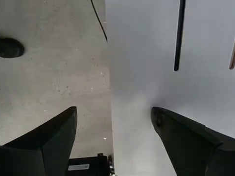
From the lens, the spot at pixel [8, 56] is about 81 centimeters away.
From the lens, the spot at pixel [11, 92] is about 95 centimeters away.
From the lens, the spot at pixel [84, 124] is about 106 centimeters away.
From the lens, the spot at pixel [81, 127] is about 107 centimeters away.
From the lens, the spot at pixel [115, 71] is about 11 centimeters away.
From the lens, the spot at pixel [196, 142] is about 7 centimeters away.
